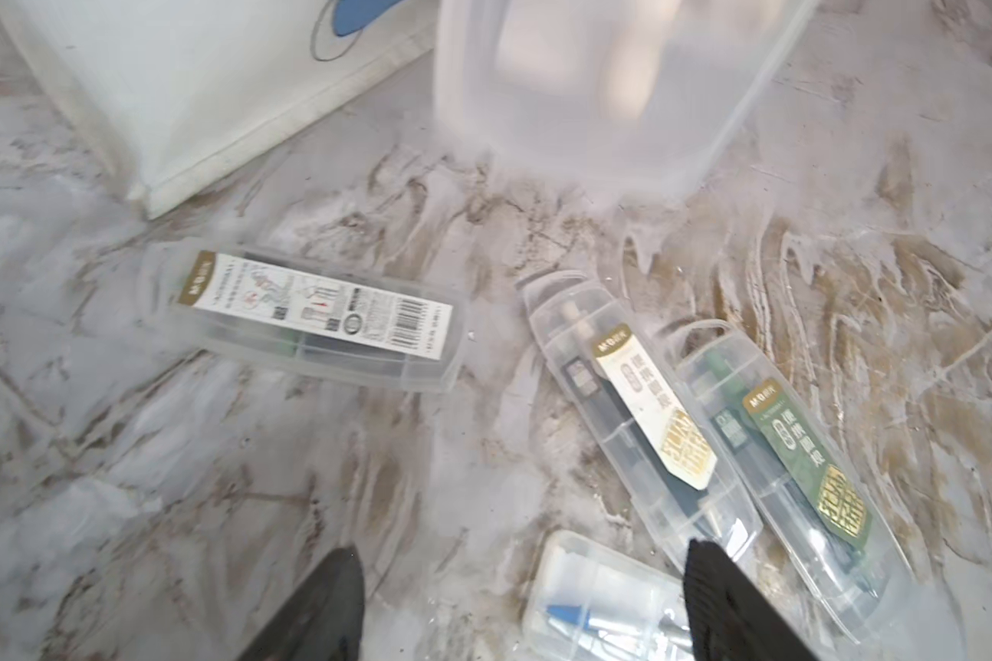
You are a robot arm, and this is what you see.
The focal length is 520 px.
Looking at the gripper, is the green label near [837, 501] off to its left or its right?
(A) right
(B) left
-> (A)
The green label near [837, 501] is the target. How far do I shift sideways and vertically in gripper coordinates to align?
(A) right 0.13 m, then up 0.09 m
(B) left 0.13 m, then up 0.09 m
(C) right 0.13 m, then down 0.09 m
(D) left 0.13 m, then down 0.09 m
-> (C)
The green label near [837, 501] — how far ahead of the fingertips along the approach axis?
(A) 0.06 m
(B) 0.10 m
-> (B)
